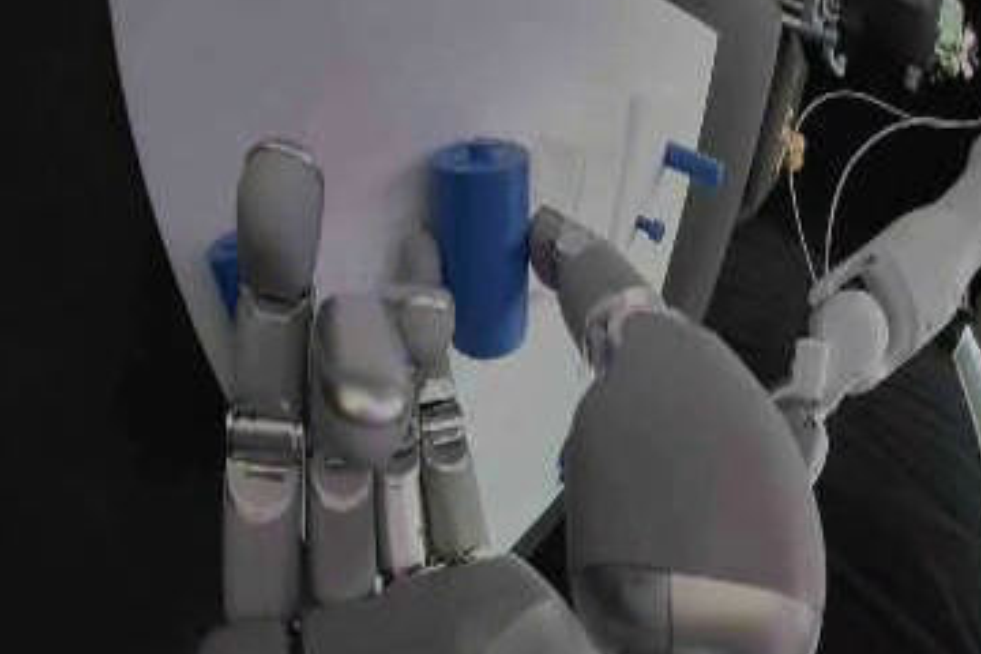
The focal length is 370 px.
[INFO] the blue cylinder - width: 3.0 centimetres
